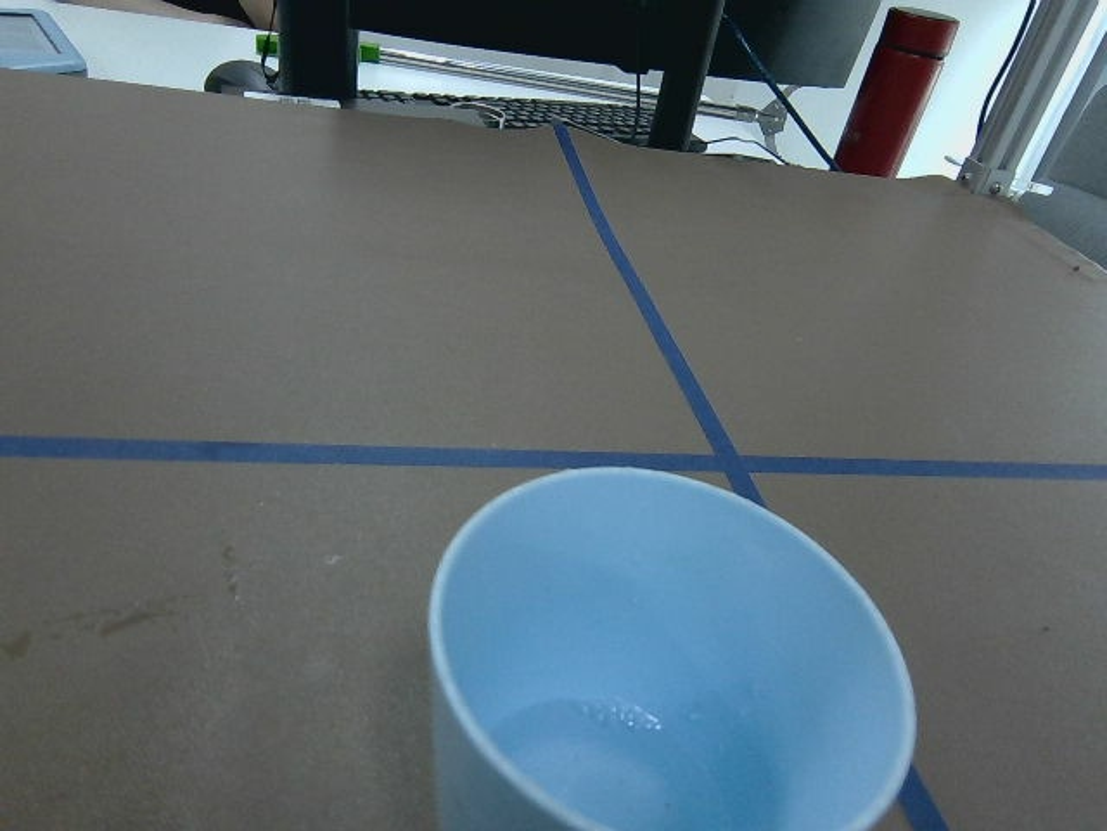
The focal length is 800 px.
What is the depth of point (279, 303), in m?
0.347
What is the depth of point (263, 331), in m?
0.327
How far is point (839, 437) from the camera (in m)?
0.339
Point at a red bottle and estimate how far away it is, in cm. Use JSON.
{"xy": [903, 77], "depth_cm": 72.0}
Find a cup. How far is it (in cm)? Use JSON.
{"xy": [666, 691], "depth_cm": 17.7}
